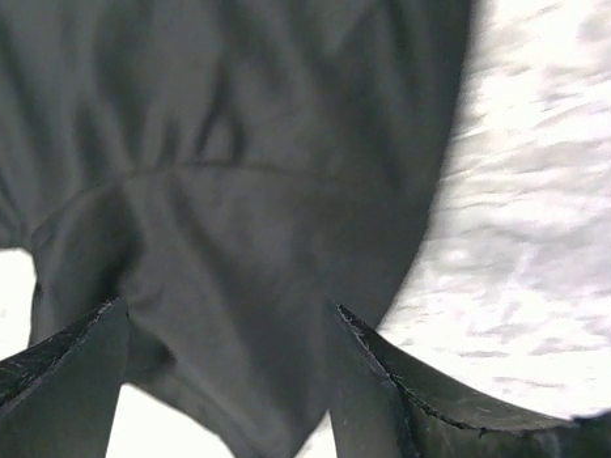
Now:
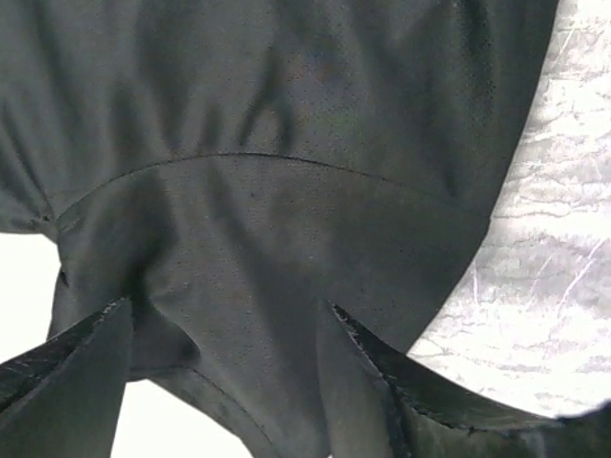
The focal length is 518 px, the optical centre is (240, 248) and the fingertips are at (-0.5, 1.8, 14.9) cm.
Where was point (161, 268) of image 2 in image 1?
[132, 276]
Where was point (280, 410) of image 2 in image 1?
[253, 407]
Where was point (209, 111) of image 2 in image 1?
[168, 125]
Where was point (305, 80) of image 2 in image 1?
[252, 90]
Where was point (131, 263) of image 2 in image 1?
[103, 273]
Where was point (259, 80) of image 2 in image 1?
[211, 93]
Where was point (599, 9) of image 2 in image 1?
[518, 9]
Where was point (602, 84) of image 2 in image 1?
[529, 78]
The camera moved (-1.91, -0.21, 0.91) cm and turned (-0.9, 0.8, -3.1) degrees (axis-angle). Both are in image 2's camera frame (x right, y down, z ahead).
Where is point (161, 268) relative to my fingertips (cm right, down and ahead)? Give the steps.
In image 1: (132, 276)
Lens distortion: small
Corrected for the turn = (132, 276) rotated by (0.9, -0.8, 3.1) degrees = (123, 262)
Parallax in x = 123 - 161 = -38 px
Pixels from centre = 123 - 240 = -117 px
Depth = (focal length * move right - pixels from centre * move ahead) / parallax = (518 * (-1.91) - (-117) * 0.91) / (-38) = (-989.38 - (-106.47)) / (-38) = -882.91 / (-38) = 23.2 cm
Right of the camera = (x - centre x) * depth / focal length = (161 - 240) * 23.2 / 518 = -3.5 cm
Down from the camera = (y - centre y) * depth / focal length = (268 - 248) * 23.2 / 518 = 0.9 cm
From the fingertips = (right, down, depth) - fingertips = (-3.5, 0.9, 23.2) - (-0.5, 1.8, 14.9) = (-3.0, -0.9, 8.3) cm
Would closing now pinch that exact spot? no
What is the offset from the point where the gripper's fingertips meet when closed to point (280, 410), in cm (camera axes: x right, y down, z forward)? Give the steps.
In image 1: (253, 407)
Lens distortion: small
Corrected for the turn = (253, 407) rotated by (0.9, -0.8, 3.1) degrees = (237, 398)
Parallax in x = 237 - 280 = -43 px
Pixels from centre = 237 - 240 = -3 px
Depth = (focal length * move right - pixels from centre * move ahead) / parallax = (518 * (-1.91) - (-3) * 0.91) / (-43) = (-989.38 - (-2.73)) / (-43) = -986.65 / (-43) = 22.9 cm
Right of the camera = (x - centre x) * depth / focal length = (280 - 240) * 22.9 / 518 = 1.8 cm
Down from the camera = (y - centre y) * depth / focal length = (410 - 248) * 22.9 / 518 = 7.2 cm
From the fingertips = (right, down, depth) - fingertips = (1.8, 7.2, 22.9) - (-0.5, 1.8, 14.9) = (2.3, 5.4, 8.0) cm
Would closing now pinch that exact spot? no
